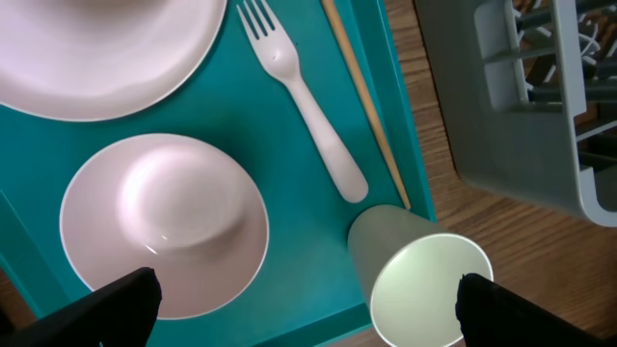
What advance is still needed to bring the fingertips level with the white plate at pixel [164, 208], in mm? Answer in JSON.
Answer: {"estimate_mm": 122}
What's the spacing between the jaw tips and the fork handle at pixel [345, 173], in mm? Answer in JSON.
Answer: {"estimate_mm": 147}
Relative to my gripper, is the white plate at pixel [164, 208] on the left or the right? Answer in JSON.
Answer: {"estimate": "left"}
